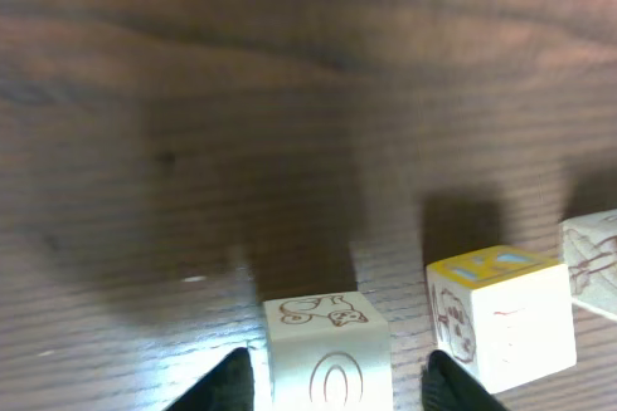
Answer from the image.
Input: In this gripper-camera shot, is the Z-sided block at [500, 297] positioned more than 0.1 metres from the fingertips, measured point to point?
Output: Nope
Input: If the gripper's fingertips can go 0.02 metres, is the whitish block at [329, 331] too far away to reach in a straight line?
Output: Nope
